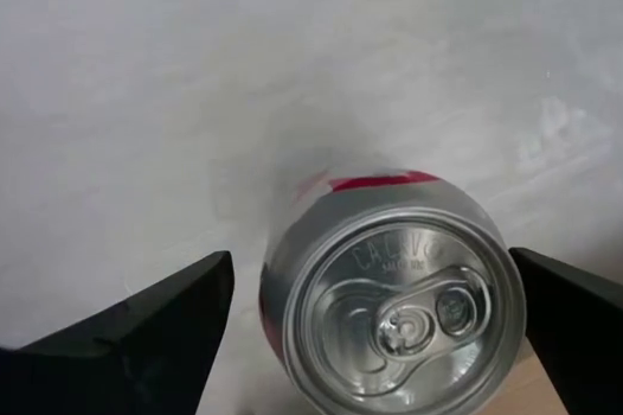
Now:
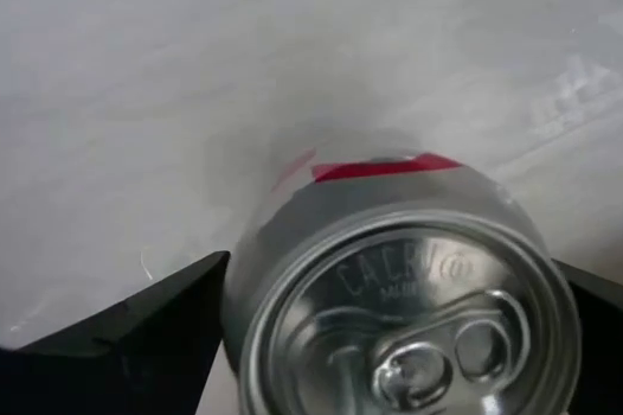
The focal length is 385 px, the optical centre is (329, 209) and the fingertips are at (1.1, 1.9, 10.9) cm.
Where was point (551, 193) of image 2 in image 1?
[532, 219]
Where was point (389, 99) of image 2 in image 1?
[381, 132]
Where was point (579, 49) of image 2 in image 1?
[558, 93]
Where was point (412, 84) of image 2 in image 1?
[402, 121]
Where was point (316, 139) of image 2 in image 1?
[317, 164]
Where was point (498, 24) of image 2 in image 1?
[484, 72]
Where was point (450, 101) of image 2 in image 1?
[438, 136]
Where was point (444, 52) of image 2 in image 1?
[433, 95]
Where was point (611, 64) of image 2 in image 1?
[589, 108]
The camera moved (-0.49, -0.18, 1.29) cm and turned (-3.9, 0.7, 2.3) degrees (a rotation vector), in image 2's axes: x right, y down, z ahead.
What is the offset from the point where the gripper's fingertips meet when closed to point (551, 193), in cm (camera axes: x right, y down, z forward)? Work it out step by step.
Same point in image 1: (532, 219)
Lens distortion: small
Without the rotation = (532, 219) rotated by (3.9, -0.7, -2.3) degrees = (526, 185)
Parallax in x = 526 − 551 = -25 px
Pixels from centre = 526 − 329 = 197 px
Depth = (focal length × move right − pixels from centre × move ahead) ÷ parallax = (385 × (-0.49) − 197 × 1.29) ÷ (-25) = (-188.65 − 254.13) ÷ (-25) = -442.78 ÷ (-25) = 17.7 cm
Right of the camera = (x − centre x) × depth ÷ focal length = (551 − 329) × 17.7 ÷ 385 = 10.2 cm
Down from the camera = (y − centre y) × depth ÷ focal length = (193 − 209) × 17.7 ÷ 385 = -0.7 cm
From the fingertips = (right, down, depth) − fingertips = (10.2, -0.7, 17.7) − (1.1, 1.9, 10.9) = (9.1, -2.6, 6.8) cm
Between the fingers? no
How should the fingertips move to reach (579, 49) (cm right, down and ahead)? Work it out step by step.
Same point in image 1: (558, 93)
Lens distortion: small
Without the rotation = (558, 93) rotated by (3.9, -0.7, -2.3) degrees = (552, 55)
Parallax in x = 552 − 579 = -27 px
Pixels from centre = 552 − 329 = 223 px
Depth = (focal length × move right − pixels from centre × move ahead) ÷ parallax = (385 × (-0.49) − 223 × 1.29) ÷ (-27) = (-188.65 − 287.67) ÷ (-27) = -476.32 ÷ (-27) = 17.6 cm
Right of the camera ≈ 11.6 cm
Down from the camera ≈ -7.5 cm
From the fingertips = (right, down, depth) − fingertips = (11.6, -7.5, 17.6) − (1.1, 1.9, 10.9) = (10.5, -9.4, 6.7) cm
Between the fingers? no
